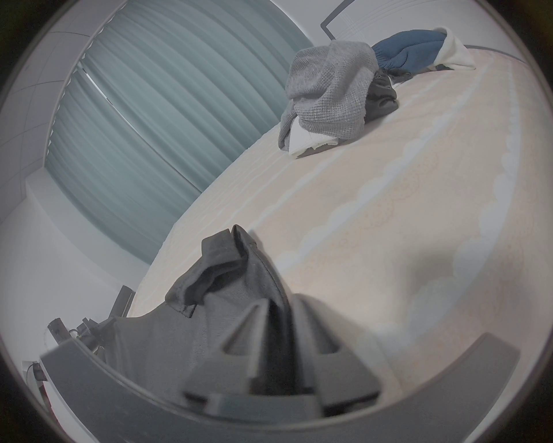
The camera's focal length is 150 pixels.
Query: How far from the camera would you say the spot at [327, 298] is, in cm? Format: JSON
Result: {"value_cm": 7.2}
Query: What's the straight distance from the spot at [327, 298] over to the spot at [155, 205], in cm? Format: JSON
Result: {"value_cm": 187.2}
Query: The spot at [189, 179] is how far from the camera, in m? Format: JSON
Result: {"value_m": 1.291}
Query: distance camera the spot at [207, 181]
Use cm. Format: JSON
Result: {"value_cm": 133.7}
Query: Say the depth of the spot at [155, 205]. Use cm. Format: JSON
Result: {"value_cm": 135.3}
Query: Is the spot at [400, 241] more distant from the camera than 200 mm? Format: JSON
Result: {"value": false}
